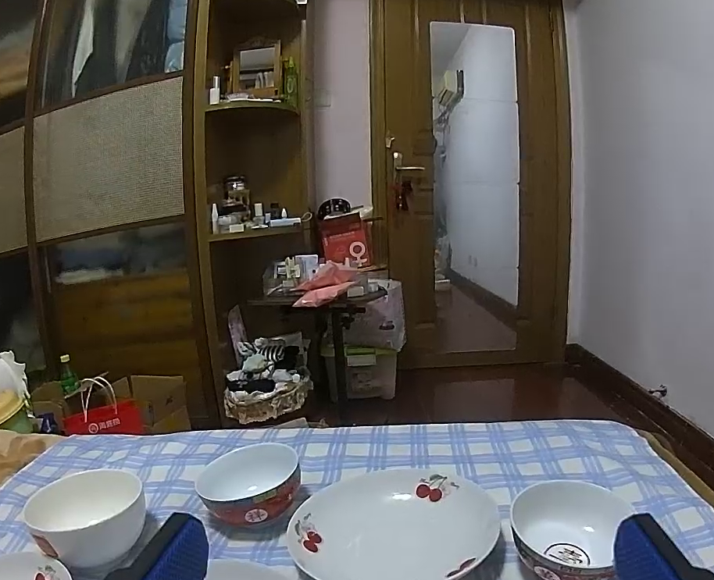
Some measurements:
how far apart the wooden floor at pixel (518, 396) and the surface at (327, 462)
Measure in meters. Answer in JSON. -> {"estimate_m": 1.52}
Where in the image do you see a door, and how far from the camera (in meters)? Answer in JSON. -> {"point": [476, 188], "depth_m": 2.13}
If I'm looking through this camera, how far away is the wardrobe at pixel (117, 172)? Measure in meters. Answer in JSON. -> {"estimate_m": 1.48}
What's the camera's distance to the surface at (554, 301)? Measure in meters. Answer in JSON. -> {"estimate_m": 2.16}
